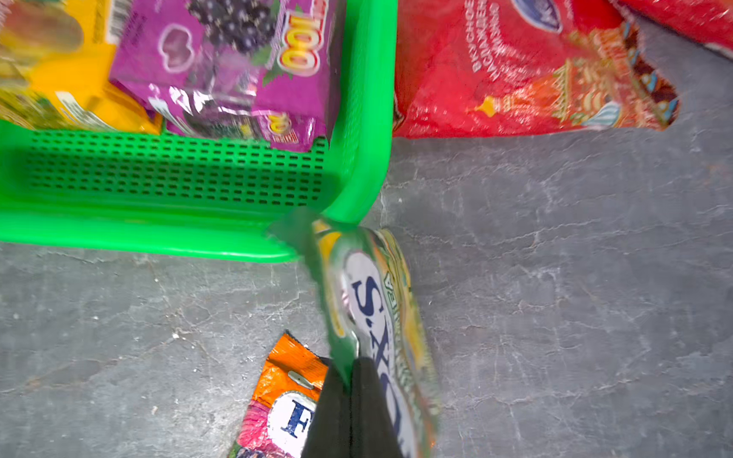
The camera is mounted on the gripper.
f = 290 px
Q: how far away is the spot at pixel (612,10) from the camera in this shot
Round it.
A: about 0.28 m
Q: What's the camera depth reading for the spot at pixel (637,231)? Round it.
A: about 0.27 m
Q: distance from camera to the spot at pixel (244,202)? Round it.
A: about 0.25 m
Q: farther from camera: the spot at pixel (105,58) or the spot at pixel (566,33)?
A: the spot at pixel (566,33)
Q: Give me the range from the camera to the spot at pixel (197,137). Round it.
A: about 0.25 m
Q: Camera-to-spot at pixel (234,281) range? Round it.
A: about 0.24 m
